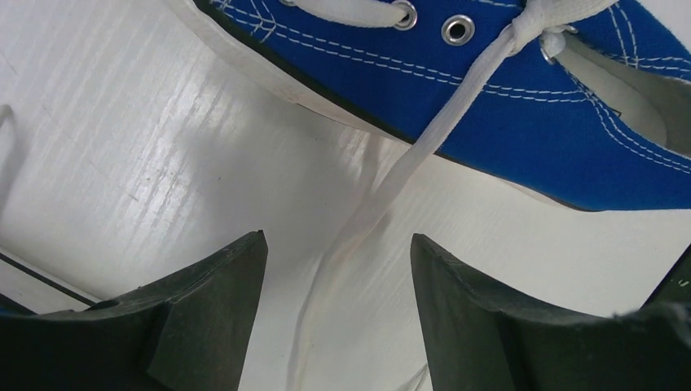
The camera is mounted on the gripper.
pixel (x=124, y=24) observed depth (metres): 0.124
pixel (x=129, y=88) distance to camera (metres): 0.130
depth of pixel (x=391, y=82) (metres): 0.119
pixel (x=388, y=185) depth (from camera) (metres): 0.166
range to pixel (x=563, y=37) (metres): 0.114
